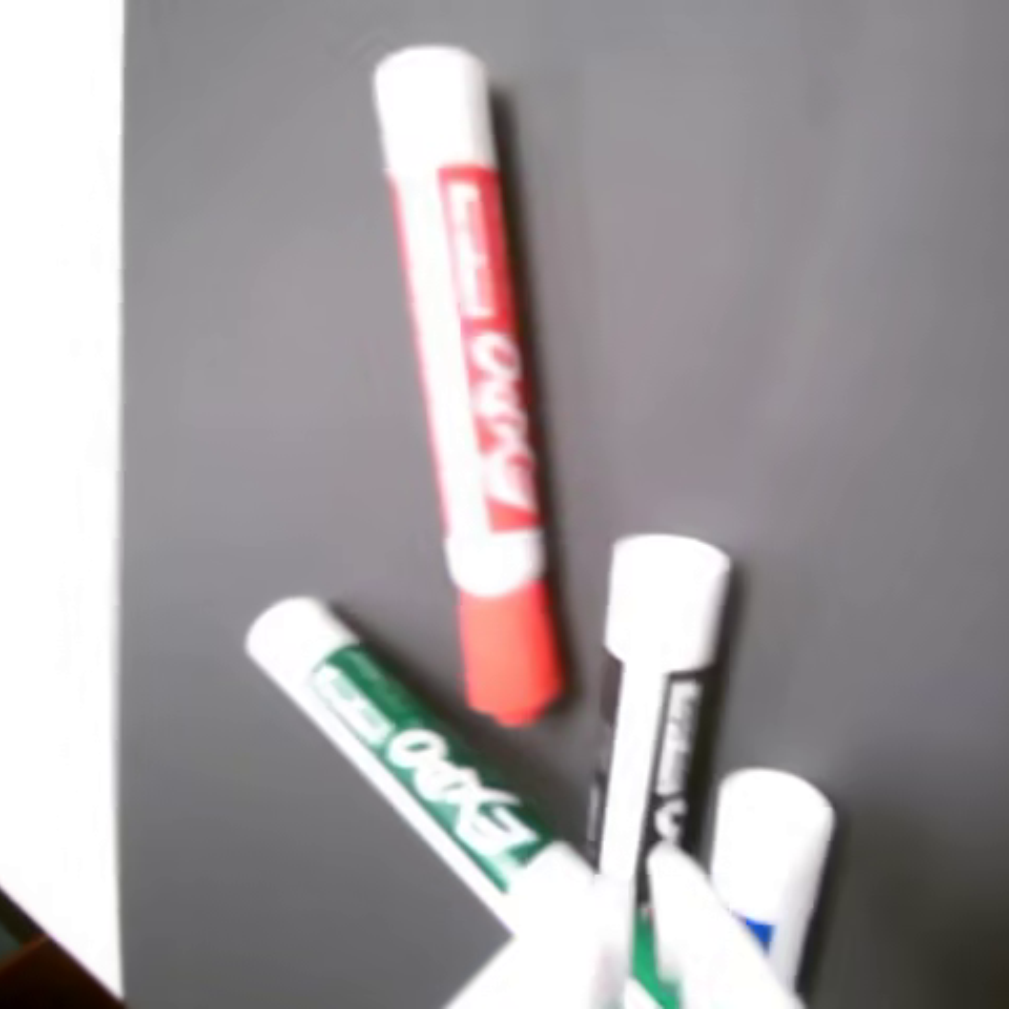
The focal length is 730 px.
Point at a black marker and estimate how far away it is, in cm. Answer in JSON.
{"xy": [652, 715], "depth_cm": 13.7}
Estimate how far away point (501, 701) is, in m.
0.155
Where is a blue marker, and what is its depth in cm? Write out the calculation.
Position in the image: (770, 860)
Endpoints: (710, 865), (819, 888)
Size in pixels = sqrt((819 - 710)^2 + (888 - 865)^2) = 111 px
True size ≈ 2.0 cm
Depth = focal length * true size / size in pixels = 730 * 2.0 / 111 = 13.2 cm
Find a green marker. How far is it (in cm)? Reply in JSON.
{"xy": [394, 751], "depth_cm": 15.9}
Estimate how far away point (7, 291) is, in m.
0.234
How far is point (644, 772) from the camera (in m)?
0.140
